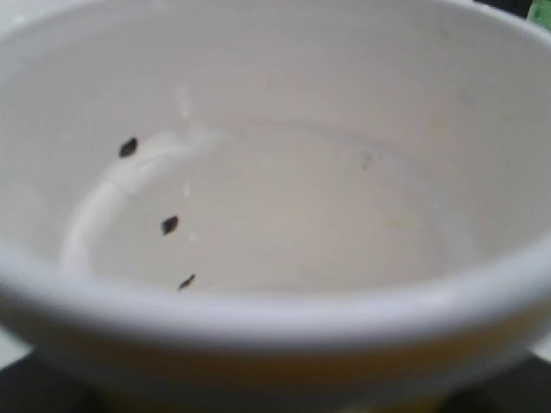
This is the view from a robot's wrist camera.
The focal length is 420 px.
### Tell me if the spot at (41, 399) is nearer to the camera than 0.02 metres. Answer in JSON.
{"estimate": false}

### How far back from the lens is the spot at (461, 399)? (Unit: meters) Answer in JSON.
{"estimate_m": 0.060}

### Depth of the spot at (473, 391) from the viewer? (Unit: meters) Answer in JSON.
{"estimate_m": 0.059}

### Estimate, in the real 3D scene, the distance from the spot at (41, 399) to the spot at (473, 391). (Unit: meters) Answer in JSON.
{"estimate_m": 0.058}

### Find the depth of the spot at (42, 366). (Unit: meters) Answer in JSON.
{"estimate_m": 0.065}

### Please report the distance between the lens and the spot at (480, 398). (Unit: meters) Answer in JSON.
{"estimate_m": 0.056}

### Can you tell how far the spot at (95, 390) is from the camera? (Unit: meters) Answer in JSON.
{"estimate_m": 0.059}

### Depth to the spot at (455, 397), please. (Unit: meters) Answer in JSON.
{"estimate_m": 0.062}

